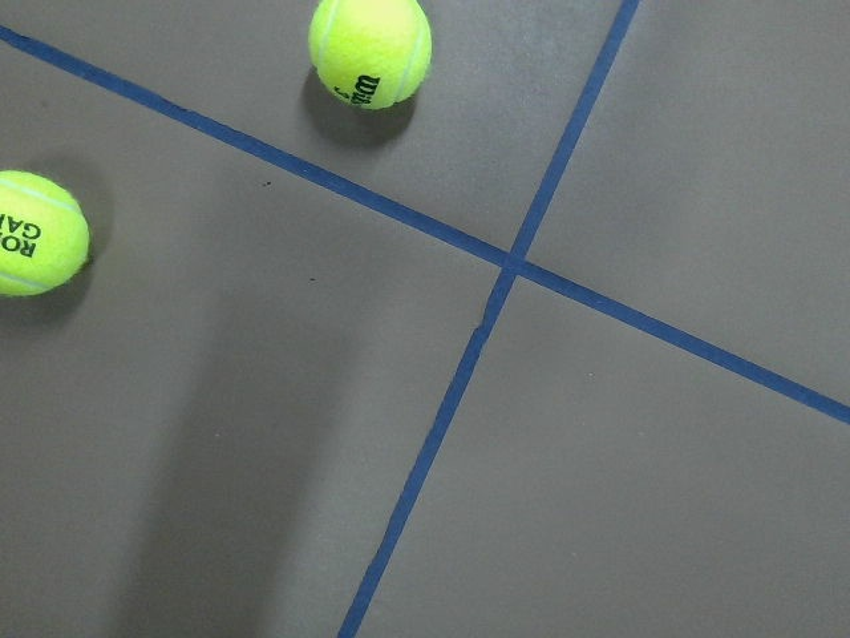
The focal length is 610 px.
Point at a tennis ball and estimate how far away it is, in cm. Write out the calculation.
Location: (369, 45)
Edges: (311, 54), (430, 54)
Apparent size = 430 − 311 = 119 px
Physical size ≈ 6.5 cm
Distance = focal length × physical size ÷ apparent size = 610 × 6.5 ÷ 119 = 33.3 cm
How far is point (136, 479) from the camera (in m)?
0.376
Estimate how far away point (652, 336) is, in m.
0.385
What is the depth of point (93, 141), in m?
0.377
